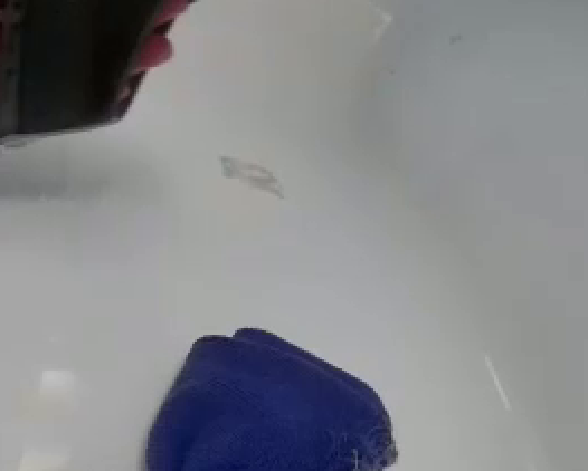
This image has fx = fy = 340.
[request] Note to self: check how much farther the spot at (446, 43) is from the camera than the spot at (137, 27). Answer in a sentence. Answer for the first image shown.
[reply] The gap is 39.5 cm.
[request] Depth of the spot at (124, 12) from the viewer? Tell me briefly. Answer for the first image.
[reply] About 11.1 cm from the camera.
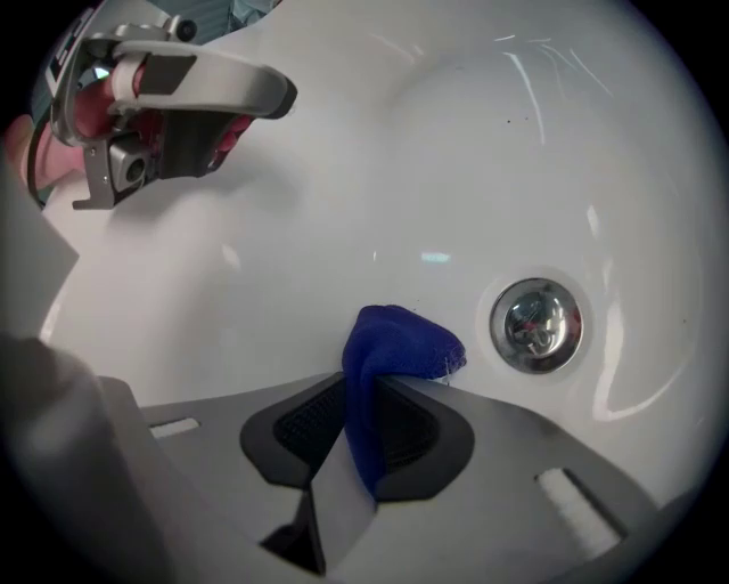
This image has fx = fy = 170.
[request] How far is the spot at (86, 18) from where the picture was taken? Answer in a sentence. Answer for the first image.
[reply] I'd estimate 10.6 cm.
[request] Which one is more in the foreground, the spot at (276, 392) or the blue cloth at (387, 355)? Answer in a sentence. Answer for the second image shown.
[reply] The spot at (276, 392) is the nearer one.
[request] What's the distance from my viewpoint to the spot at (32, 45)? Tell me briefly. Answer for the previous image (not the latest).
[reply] Estimated at 10.0 cm.
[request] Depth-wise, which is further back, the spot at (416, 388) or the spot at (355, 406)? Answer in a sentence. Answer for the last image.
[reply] It's the spot at (355, 406).
